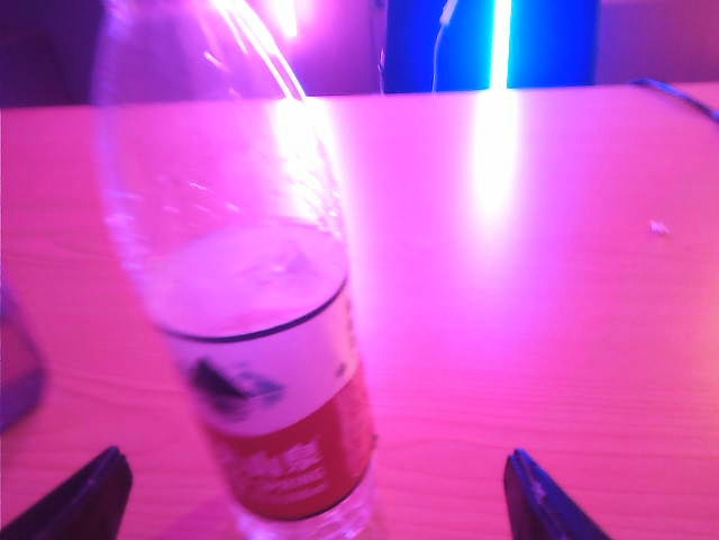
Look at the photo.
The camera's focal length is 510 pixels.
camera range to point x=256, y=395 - 15.0 centimetres
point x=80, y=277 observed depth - 41.5 centimetres
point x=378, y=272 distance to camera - 39.0 centimetres
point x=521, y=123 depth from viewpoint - 65.2 centimetres
